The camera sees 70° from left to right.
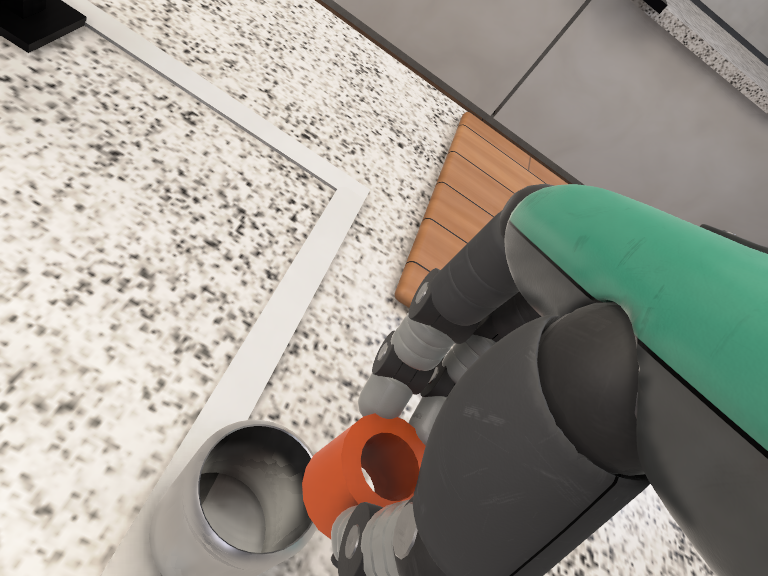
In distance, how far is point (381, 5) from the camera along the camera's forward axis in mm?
2751

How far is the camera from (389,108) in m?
0.758

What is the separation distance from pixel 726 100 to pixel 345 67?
2574 mm

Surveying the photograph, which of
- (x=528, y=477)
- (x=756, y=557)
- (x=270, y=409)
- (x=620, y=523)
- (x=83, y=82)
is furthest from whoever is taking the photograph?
(x=620, y=523)

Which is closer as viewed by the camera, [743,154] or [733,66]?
[733,66]

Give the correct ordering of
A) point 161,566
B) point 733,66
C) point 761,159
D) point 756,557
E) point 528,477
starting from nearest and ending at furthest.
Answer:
1. point 756,557
2. point 528,477
3. point 161,566
4. point 733,66
5. point 761,159

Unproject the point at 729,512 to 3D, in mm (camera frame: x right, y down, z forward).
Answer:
(43, 28, 68)

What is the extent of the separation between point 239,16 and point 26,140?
0.354 m

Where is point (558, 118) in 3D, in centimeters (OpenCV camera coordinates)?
(91.7, -89.0, 288.9)

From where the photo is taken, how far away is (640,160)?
2920 mm

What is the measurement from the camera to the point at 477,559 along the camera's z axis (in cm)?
10.8

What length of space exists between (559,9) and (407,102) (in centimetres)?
218.0

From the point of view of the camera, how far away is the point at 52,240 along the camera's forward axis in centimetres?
41.1

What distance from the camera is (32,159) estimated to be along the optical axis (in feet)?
1.443

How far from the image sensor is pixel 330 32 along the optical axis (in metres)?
0.792

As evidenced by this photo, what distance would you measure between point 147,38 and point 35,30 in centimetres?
11.2

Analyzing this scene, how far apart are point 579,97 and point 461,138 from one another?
7.625ft

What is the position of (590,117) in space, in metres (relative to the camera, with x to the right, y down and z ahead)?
(1.067, -0.881, 2.841)

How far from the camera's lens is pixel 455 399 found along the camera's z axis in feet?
0.361

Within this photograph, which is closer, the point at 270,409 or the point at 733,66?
the point at 270,409

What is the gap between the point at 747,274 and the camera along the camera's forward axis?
0.268 ft

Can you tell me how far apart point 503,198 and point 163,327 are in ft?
1.597

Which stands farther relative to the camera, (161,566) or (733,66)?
(733,66)
